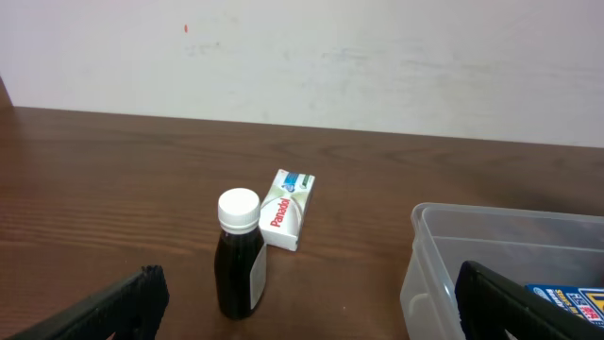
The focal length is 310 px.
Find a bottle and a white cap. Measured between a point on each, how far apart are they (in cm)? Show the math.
Bottle: at (240, 259), depth ≈ 22.3 cm
White cap: at (238, 201), depth ≈ 21.8 cm
Offset across the image ≈ 4.3 cm
Depth offset = 22.3 − 21.8 = 0.5 cm
Total distance = √(offset across the image² + depth offset²) = √(4.3² + 0.5²) = 4.3 cm
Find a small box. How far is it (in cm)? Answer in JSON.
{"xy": [284, 208], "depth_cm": 34.6}
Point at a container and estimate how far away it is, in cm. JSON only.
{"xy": [540, 246], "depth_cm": 26.5}
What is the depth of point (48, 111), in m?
0.598
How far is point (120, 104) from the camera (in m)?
0.599
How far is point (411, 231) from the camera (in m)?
0.375
